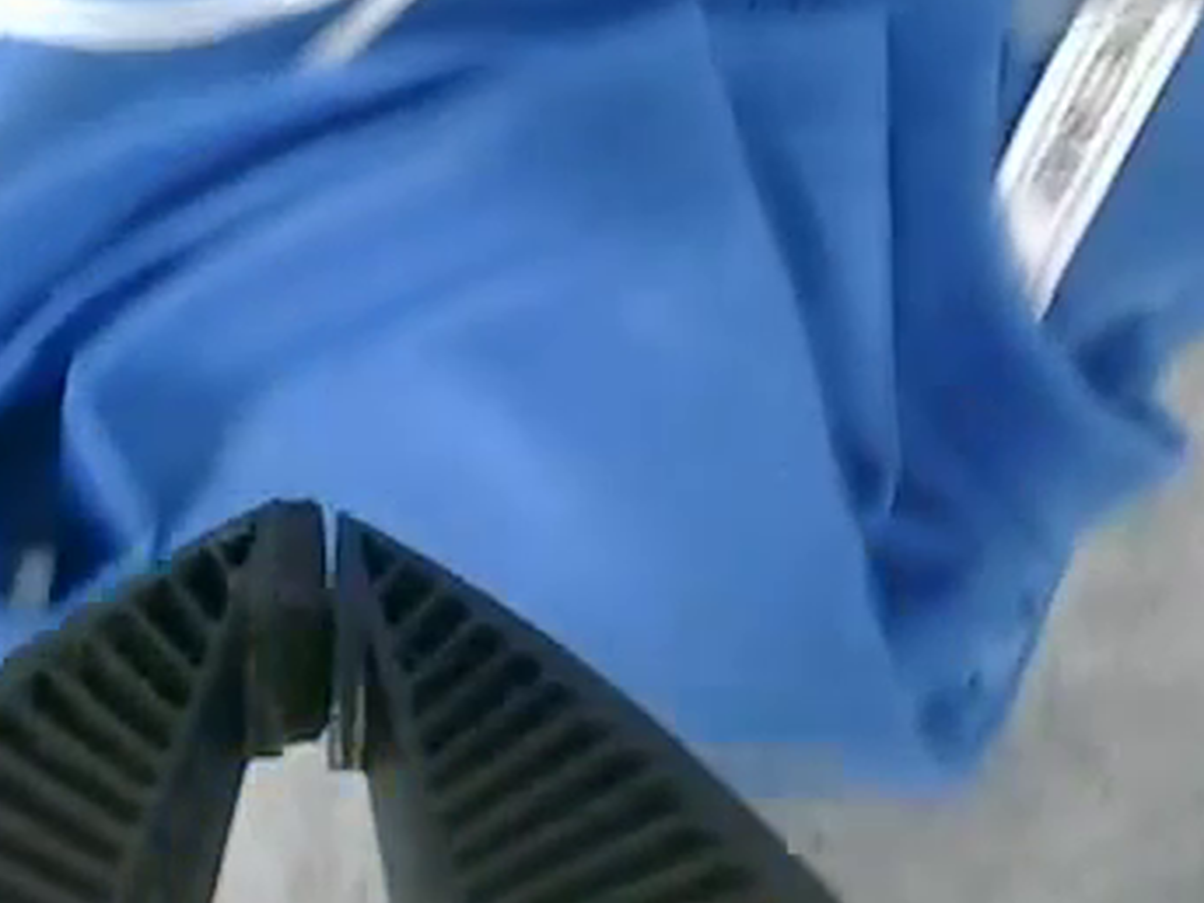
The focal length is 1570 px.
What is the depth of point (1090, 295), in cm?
18.0
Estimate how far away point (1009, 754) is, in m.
0.20
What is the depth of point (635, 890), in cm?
8.9
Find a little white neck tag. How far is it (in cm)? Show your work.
Pixel: (1097, 99)
Edges: (1028, 102), (1127, 154)
Size in the image = √((1127 − 1028)² + (154 − 102)²) = 112 px
Real size ≈ 1.3 cm
Distance = focal length × real size / size in the image = 1570 × 1.3 / 112 = 18.2 cm
